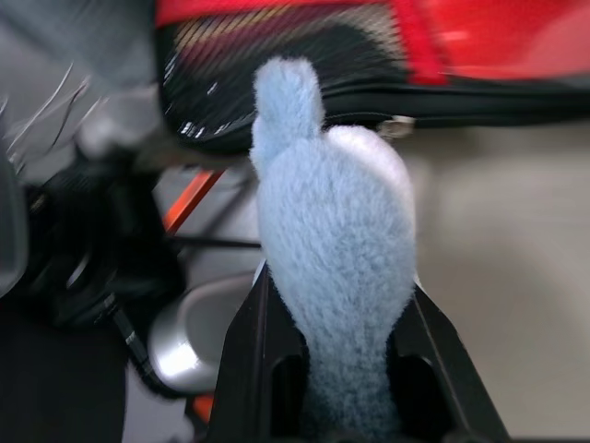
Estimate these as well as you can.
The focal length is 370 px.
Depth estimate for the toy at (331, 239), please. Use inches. Looks like 2.4 in.
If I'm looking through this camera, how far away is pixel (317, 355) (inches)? About 2.4 in.
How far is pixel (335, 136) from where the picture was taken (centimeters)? Roughly 7.3 cm from the viewpoint.
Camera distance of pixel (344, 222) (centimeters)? 6.2 cm or so.
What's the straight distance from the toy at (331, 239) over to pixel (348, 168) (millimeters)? Best guess: 14 mm.
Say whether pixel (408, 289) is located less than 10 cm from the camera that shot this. Yes.
